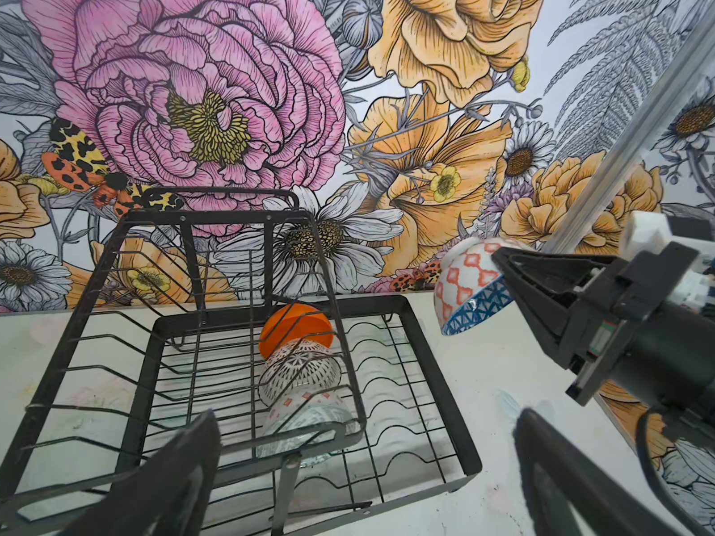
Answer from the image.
1. Does the gap between the lens and the point at (548, 285) exceed 30cm? True or false?
False
2. Depth reading at the point at (604, 421)?
Estimated at 53.5cm.
3. depth of the point at (490, 144)
Looks like 50.1cm.
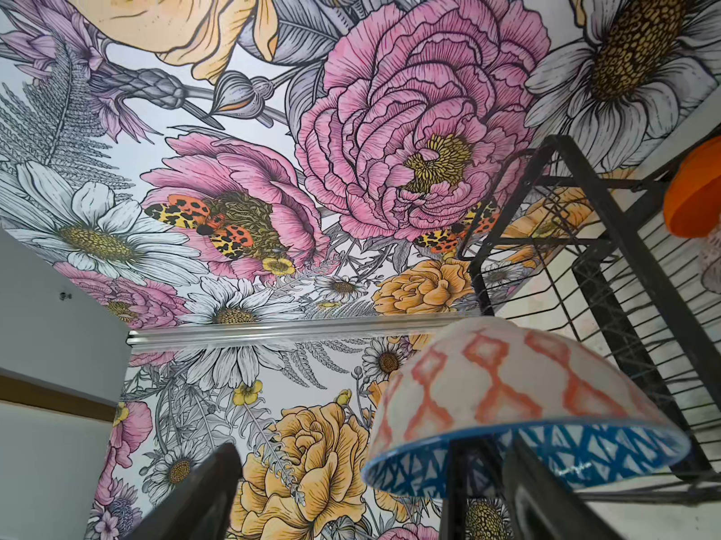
4. Does the gap between the lens and the point at (684, 210) exceed 60cm? True or false?
False
5. Depth reading at the point at (449, 397)?
Estimated at 8.8cm.
6. depth of the point at (120, 501)
Looks like 60.3cm.
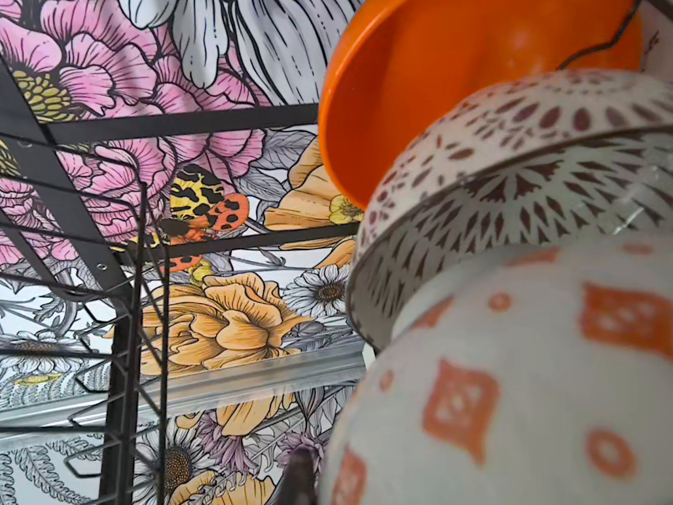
7. Does the gap between the lens and the point at (338, 14) exceed 49cm? True or false?
False
8. Depth reading at the point at (234, 486)?
Estimated at 64.4cm.
9. depth of the point at (48, 63)
Looks like 26.0cm.
